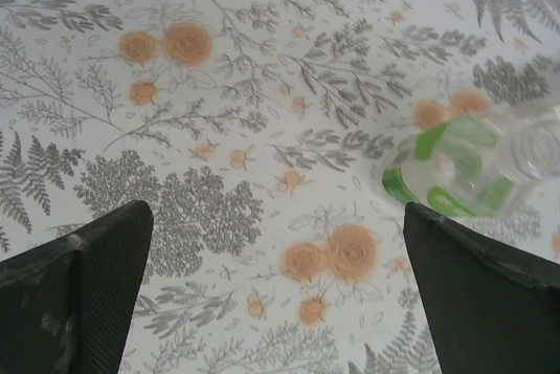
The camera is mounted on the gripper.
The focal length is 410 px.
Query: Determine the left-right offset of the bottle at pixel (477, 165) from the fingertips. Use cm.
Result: 11.7 cm to the right
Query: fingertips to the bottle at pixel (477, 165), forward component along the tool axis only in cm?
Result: 6.8 cm
